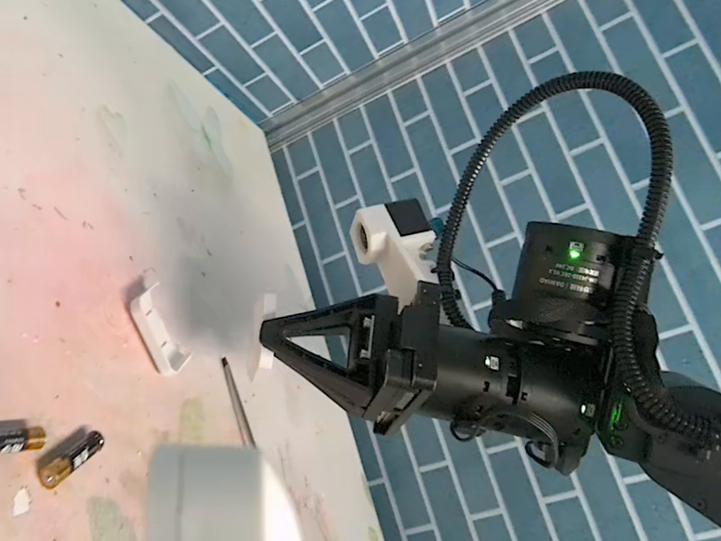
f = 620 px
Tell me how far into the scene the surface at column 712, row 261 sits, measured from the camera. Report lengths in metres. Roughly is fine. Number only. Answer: 0.76
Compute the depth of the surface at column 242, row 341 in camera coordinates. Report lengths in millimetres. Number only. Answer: 544
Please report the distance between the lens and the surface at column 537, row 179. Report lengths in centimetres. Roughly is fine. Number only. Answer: 82
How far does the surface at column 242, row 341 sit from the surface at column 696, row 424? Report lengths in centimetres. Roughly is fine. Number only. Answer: 33
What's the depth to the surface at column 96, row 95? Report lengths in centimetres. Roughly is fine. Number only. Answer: 44
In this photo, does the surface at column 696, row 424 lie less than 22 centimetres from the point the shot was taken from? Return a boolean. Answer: false
